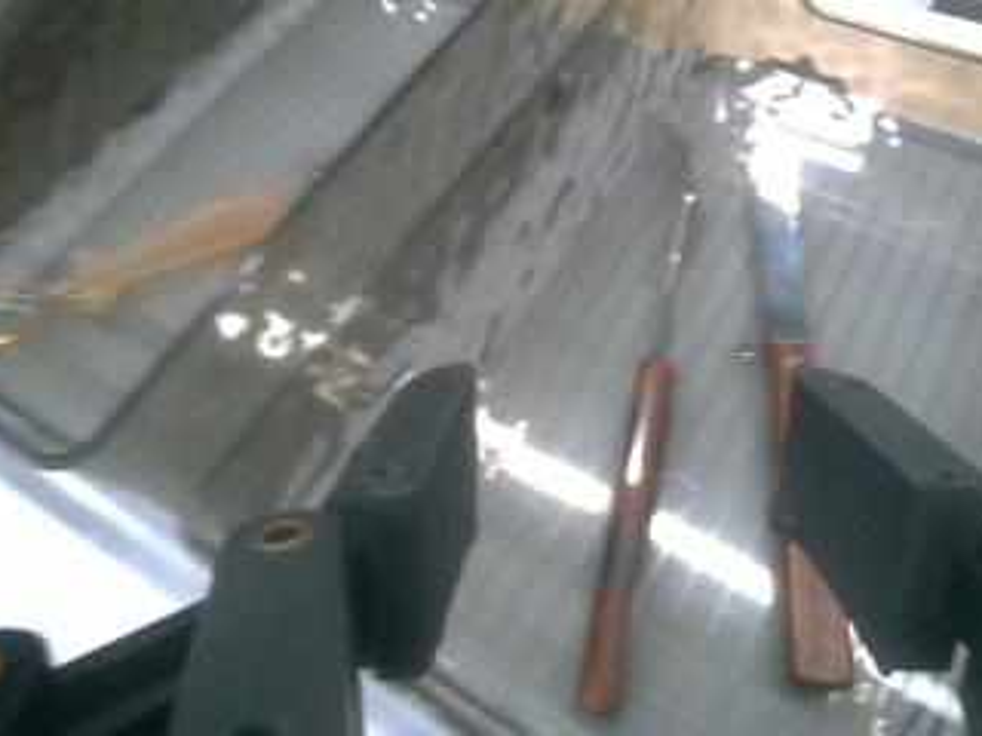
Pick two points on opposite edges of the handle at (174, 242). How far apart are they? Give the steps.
True size ≈ 7.7 cm
Edge pixels: (79, 286), (277, 196)
Size in pixels = √((277 − 79)² + (286 − 196)²) = 217 px
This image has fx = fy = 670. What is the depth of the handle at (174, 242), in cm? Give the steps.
Depth = focal length × true size / size in pixels = 670 × 7.7 / 217 = 23.8 cm
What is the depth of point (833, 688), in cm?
17.3
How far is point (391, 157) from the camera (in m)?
0.183
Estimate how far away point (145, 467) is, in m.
0.151
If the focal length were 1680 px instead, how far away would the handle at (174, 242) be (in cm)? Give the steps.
Depth = focal length × true size / size in pixels = 1680 × 7.7 / 217 = 59.6 cm
